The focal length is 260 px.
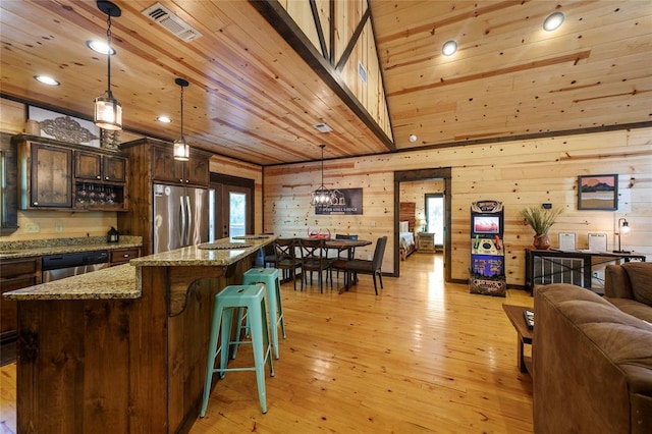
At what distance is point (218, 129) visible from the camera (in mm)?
4137

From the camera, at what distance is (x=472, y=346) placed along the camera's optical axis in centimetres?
263

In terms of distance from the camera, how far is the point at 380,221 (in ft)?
18.8

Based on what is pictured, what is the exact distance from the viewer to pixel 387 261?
5.62 meters

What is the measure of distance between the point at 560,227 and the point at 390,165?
311 centimetres

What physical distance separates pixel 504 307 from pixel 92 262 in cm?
451

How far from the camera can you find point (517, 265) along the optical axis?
4691 millimetres

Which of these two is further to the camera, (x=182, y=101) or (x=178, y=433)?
(x=182, y=101)

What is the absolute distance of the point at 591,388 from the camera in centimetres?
86

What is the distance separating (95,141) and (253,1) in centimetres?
342

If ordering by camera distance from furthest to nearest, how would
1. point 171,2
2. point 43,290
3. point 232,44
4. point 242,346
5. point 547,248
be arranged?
point 547,248 → point 242,346 → point 232,44 → point 171,2 → point 43,290

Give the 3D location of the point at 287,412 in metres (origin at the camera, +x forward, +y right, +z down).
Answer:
(1.79, -0.26, 1.32)

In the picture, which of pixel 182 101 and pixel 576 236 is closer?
pixel 182 101

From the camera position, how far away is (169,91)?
287cm

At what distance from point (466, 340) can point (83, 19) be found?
13.9 feet

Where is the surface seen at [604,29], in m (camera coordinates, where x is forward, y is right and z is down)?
(3.00, 3.17, -2.14)

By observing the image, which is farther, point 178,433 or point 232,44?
point 232,44

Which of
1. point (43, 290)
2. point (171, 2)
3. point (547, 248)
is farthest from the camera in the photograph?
point (547, 248)

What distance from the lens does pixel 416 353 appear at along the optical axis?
2.52 m

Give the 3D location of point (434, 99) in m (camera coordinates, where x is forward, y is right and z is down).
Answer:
(4.15, 1.71, -1.85)

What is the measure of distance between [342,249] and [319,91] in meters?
2.82

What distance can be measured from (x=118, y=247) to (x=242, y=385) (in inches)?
102

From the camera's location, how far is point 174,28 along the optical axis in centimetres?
188
